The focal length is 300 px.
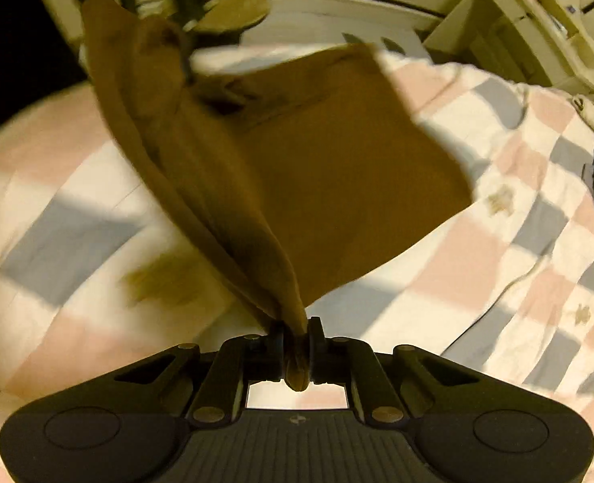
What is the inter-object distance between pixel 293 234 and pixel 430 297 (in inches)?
6.62

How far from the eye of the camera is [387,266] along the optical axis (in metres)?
0.29

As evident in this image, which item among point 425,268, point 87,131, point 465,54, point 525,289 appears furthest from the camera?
point 465,54

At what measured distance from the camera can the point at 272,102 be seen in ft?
0.93

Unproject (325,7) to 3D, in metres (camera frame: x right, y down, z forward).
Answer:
(0.119, -1.054, 1.051)

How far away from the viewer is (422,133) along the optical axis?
0.33 meters

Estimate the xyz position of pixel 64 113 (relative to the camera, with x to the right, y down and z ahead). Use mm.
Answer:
(-249, -142, 231)

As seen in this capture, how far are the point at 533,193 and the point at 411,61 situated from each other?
30.1 centimetres

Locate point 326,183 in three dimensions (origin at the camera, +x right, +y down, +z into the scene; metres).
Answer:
(0.028, -0.055, 0.281)

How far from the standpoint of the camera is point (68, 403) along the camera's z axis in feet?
0.15

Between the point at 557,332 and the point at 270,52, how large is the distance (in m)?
0.65

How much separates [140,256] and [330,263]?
16.7 centimetres

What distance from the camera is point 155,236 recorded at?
0.24 metres

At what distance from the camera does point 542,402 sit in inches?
1.81

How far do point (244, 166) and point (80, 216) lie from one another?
162 mm

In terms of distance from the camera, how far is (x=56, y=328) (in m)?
0.21

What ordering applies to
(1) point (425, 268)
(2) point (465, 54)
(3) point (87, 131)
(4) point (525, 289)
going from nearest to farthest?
(3) point (87, 131) → (1) point (425, 268) → (4) point (525, 289) → (2) point (465, 54)

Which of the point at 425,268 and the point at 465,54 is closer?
the point at 425,268

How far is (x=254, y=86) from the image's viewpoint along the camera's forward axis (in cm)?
27.9

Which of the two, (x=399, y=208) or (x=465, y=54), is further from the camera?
(x=465, y=54)

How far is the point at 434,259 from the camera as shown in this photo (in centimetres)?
31.1

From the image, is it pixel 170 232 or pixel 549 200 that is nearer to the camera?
pixel 170 232

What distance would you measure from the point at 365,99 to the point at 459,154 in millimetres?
160
